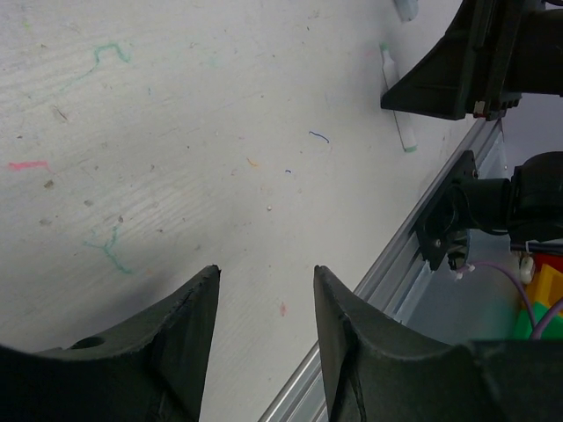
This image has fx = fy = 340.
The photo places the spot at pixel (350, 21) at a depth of 28.8 cm.
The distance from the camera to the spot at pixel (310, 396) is 25.5 cm.
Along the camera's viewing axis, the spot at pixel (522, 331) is 70.6 cm out.
